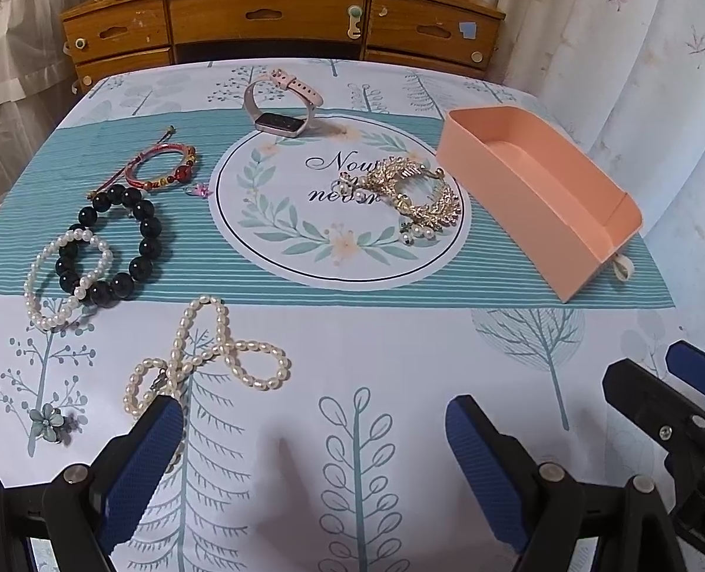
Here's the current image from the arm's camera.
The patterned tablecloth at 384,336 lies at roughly 7.9 inches from the camera.
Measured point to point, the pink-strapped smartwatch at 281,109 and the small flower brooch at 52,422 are 12.9 inches apart.
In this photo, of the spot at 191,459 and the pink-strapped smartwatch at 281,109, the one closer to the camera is the spot at 191,459.
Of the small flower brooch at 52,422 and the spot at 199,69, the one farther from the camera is the spot at 199,69.
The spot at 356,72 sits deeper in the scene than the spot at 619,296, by 6.0 inches.
